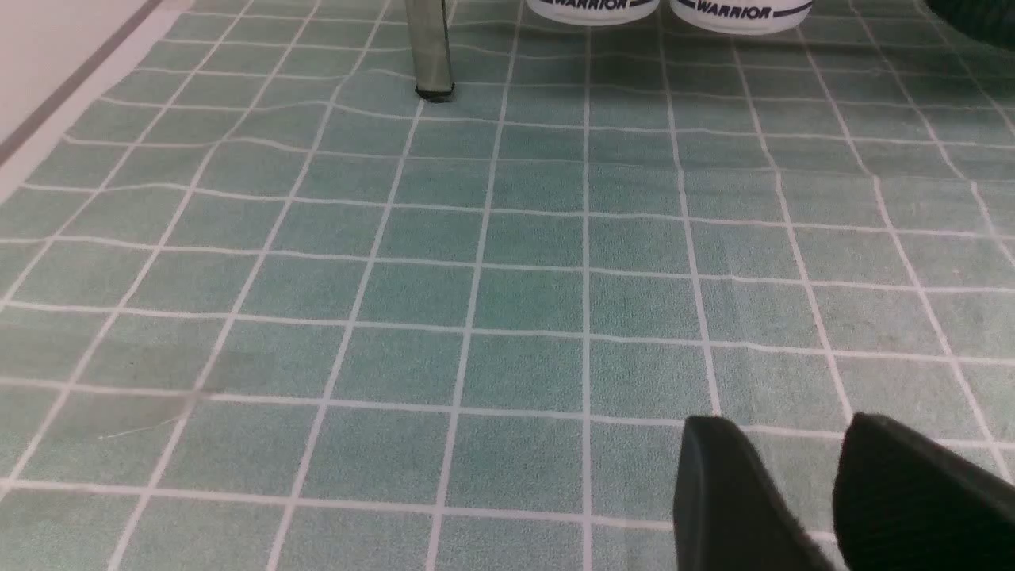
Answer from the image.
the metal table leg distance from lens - 15.6 in.
